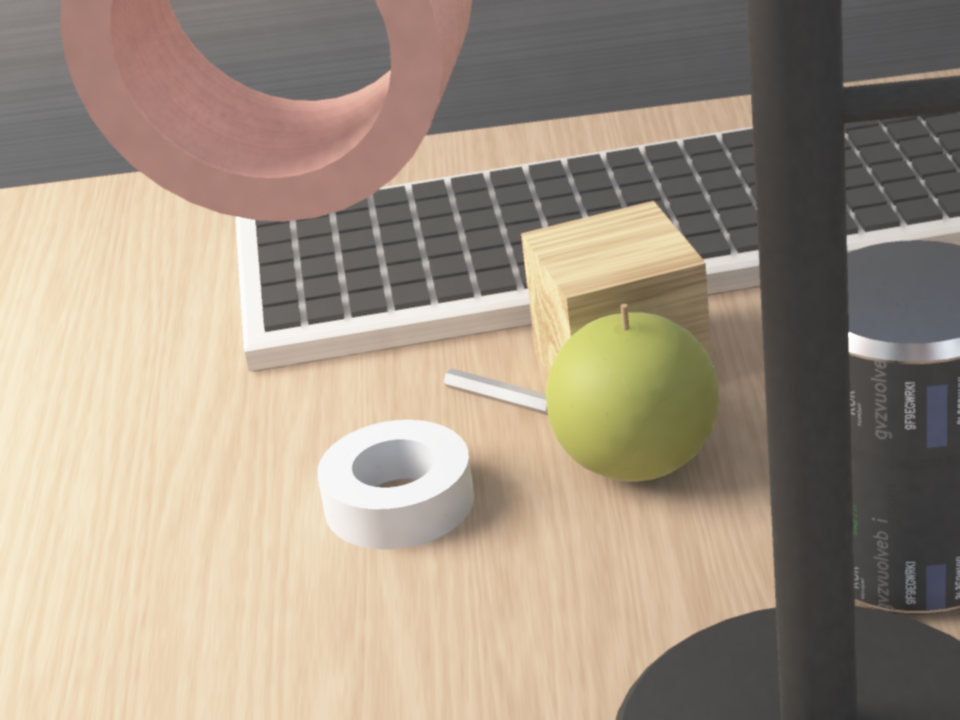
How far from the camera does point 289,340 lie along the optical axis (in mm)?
877

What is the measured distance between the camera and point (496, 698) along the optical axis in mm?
689

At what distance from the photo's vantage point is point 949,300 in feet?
2.168

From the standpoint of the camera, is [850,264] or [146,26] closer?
[146,26]

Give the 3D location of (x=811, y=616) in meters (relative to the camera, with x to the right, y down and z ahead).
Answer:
(0.097, 0.075, 0.598)

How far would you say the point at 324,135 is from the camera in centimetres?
57.3

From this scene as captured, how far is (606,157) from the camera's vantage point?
0.984 m

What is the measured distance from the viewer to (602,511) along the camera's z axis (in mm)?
770

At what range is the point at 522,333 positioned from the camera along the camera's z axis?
885 mm

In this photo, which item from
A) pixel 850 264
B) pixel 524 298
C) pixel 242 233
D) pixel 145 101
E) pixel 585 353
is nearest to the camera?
pixel 145 101

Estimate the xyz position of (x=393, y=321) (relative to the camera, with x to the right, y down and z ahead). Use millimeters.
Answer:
(-37, -17, 879)

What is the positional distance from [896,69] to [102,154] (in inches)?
17.78

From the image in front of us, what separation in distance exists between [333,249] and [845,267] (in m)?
0.424

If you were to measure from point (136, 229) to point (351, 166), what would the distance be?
0.478m

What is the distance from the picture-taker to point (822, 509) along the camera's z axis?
0.577 m

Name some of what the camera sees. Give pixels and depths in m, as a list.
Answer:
- keyboard (476,222): 0.939 m

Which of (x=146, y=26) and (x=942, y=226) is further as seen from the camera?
(x=942, y=226)

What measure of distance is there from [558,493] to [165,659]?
16.3 cm
